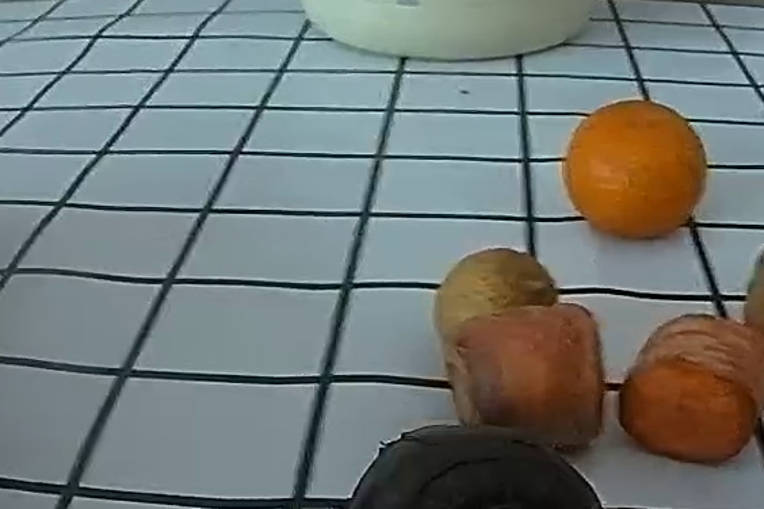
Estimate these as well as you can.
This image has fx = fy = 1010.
Find the true width of the small orange at (630,165). Measure in centimeters.

around 3.9 cm

Give the depth of the small orange at (630,165) relative to the camera. Measure in centimeters.

around 26.3 cm

